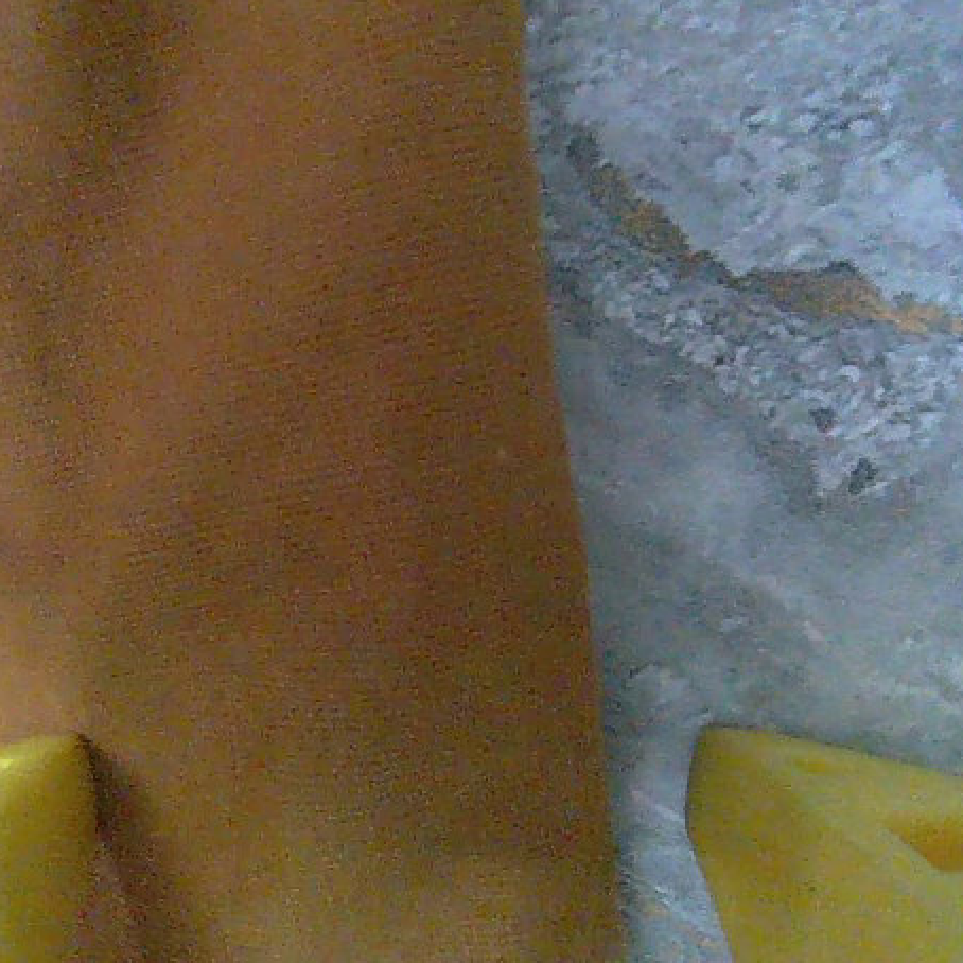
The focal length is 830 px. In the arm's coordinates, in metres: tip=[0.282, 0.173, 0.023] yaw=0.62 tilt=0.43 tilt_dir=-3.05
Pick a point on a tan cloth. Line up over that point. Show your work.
Tan cloth: pixel (132, 410)
Going straight down, the gripper lands at: (401, 760)
Error right in the image: about -0.033 m
Error up in the image: about 0.040 m
Image right, in the arm's axes = (cos(yaw), sin(yaw)) = (cos(0.62), sin(0.62)) = (0.814, 0.581)
Image up, in the arm's axes = (-sin(yaw), cos(yaw)) = (-0.581, 0.814)
Move = error right * image right + error up * image up = -0.033 * (0.814, 0.581) + 0.040 * (-0.581, 0.814) = (-0.050, 0.013) m
Goal = tip + move = (0.282, 0.173) + (-0.050, 0.013) = (0.232, 0.186) m
Length of the move = sqrt((-0.050)^2 + 0.013^2) = 0.052 m
Lined up before moving (within 0.02 m)? 0.052 >= 0.02, so no
